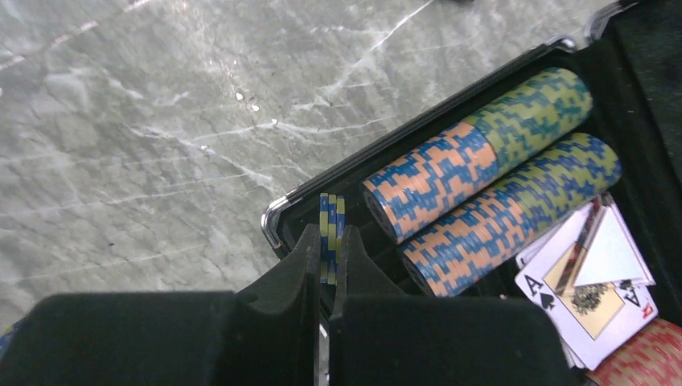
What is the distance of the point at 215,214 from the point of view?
0.203 metres

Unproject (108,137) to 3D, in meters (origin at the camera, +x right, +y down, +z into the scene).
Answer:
(-0.131, -0.029, 0.190)

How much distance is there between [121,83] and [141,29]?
3.2cm

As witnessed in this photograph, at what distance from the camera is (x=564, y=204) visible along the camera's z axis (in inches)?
7.62

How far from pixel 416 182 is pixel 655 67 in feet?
0.497

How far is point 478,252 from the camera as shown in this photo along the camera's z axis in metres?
0.184

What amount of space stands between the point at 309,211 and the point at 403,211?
0.048m

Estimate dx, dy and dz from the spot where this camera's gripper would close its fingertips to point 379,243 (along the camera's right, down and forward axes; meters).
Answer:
(0.025, 0.012, 0.060)

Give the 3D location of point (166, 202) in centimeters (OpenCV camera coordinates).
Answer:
(-10.3, 0.6, 19.7)

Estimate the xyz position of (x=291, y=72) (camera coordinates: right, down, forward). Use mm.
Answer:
(-33, -70, 207)

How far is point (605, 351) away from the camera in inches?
8.96

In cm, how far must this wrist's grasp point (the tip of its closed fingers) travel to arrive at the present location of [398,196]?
4.4

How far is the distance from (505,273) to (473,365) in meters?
0.209

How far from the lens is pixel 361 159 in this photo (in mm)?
181

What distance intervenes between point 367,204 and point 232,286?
94mm

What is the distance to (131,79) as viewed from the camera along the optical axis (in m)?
0.190

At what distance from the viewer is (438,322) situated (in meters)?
0.032

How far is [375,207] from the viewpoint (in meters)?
0.187

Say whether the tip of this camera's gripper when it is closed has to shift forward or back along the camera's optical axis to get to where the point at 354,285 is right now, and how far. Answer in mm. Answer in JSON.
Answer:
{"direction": "back", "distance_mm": 65}

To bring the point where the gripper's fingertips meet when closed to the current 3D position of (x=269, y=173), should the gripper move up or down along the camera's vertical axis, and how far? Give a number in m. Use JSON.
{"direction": "up", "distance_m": 0.029}

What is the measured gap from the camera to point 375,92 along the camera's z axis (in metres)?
0.217

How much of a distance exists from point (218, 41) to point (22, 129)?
112mm
